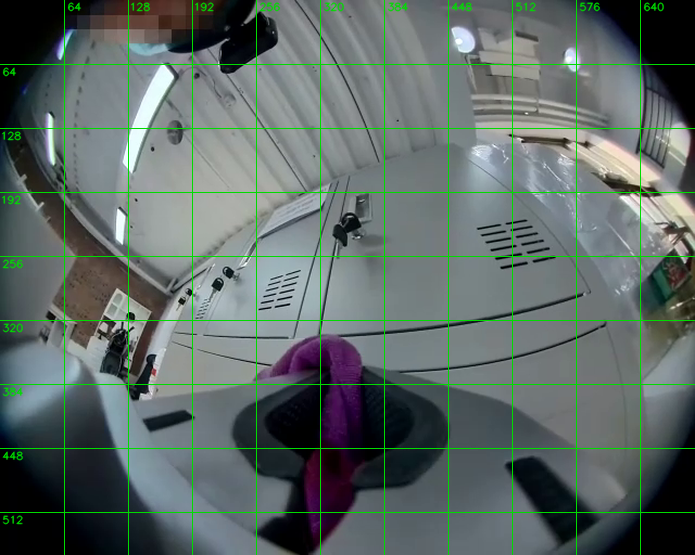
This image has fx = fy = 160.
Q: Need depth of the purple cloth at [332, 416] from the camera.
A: 7.8 cm.
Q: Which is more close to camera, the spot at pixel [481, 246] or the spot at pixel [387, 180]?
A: The spot at pixel [481, 246].
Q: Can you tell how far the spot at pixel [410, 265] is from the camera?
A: 15.4 cm.
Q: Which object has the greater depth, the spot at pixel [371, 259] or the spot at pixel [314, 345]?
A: The spot at pixel [371, 259].
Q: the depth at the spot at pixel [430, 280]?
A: 13.5 cm.
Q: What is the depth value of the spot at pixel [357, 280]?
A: 17.1 cm.
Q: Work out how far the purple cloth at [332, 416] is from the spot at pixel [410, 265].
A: 14.0 cm.
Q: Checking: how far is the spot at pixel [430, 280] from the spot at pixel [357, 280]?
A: 7.2 cm.
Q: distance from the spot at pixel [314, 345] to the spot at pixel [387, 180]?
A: 32.1 cm.
